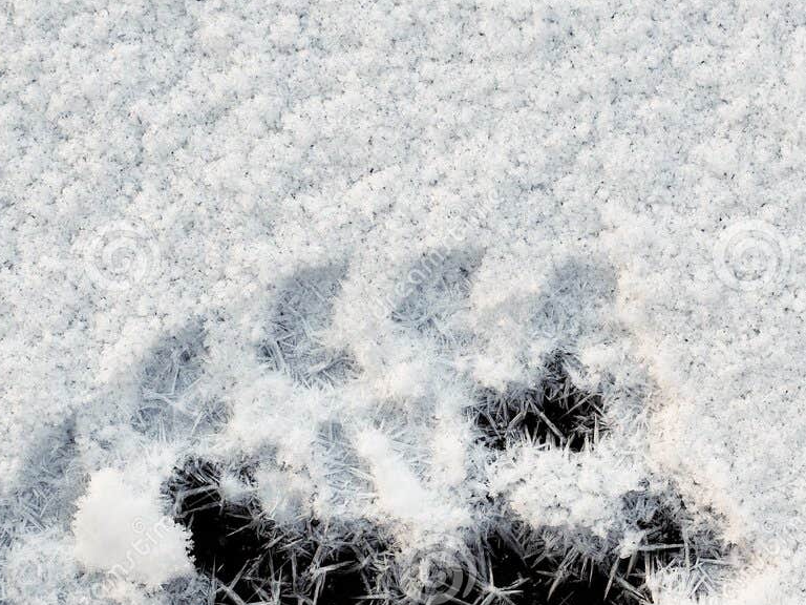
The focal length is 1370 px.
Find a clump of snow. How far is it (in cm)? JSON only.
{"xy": [129, 532], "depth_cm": 25.8}
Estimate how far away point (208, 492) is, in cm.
26.1
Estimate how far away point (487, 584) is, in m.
0.261
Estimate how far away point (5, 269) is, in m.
0.263
